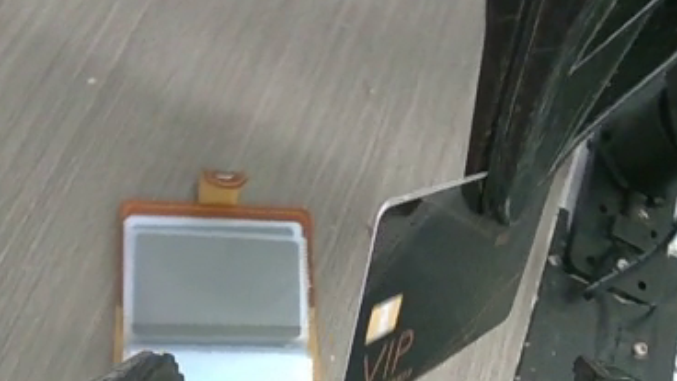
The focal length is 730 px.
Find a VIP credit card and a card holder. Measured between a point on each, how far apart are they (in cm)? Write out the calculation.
VIP credit card: at (447, 265), depth: about 16.9 cm
Card holder: at (214, 269), depth: about 38.2 cm
Offset across the image: about 10.6 cm
Depth offset = 38.2 - 16.9 = 21.3 cm
Total distance = sqrt(offset across the image^2 + depth offset^2) = sqrt(10.6^2 + 21.3^2) = 23.8 cm
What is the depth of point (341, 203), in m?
0.427
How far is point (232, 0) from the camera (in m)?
0.443
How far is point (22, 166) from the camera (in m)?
0.373
